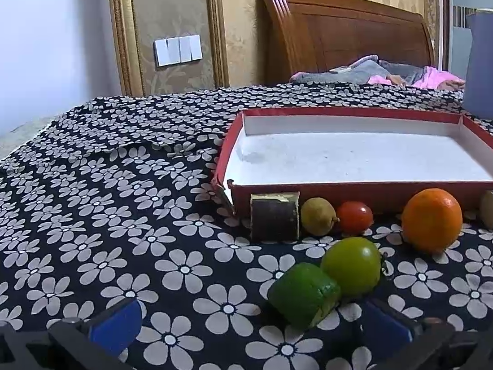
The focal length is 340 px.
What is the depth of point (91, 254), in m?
0.227
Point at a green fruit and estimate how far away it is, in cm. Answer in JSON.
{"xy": [353, 262], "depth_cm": 17.5}
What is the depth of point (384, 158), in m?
0.350
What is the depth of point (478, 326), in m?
0.149
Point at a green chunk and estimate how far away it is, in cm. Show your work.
Position in the image: (306, 294)
Endpoints: (282, 315), (326, 274)
Size in pixels = √((326 − 282)² + (315 − 274)²) = 60 px
Actual size ≈ 3.1 cm
Depth = focal length × actual size ÷ size in pixels = 340 × 3.1 ÷ 60 = 17.6 cm
